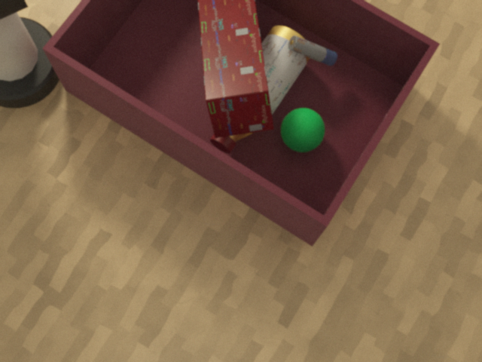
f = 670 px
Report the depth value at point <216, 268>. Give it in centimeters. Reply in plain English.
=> Judging by eye, point <216, 268> is 82.7 cm from the camera.
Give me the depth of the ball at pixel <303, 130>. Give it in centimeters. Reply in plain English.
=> Looking through the camera, the ball at pixel <303, 130> is about 81.9 cm away.
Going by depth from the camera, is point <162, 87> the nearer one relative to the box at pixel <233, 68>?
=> no
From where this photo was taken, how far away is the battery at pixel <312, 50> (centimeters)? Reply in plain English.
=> Looking through the camera, the battery at pixel <312, 50> is about 83.3 cm away.
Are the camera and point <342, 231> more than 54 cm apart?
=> yes
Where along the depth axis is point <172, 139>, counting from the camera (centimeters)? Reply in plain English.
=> The image puts point <172, 139> at a depth of 78.3 cm.
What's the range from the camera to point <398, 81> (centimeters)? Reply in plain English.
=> Seen from the camera, point <398, 81> lies at a depth of 89.4 cm.
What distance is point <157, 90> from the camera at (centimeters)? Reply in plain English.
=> The distance from the camera to point <157, 90> is 88.4 cm.
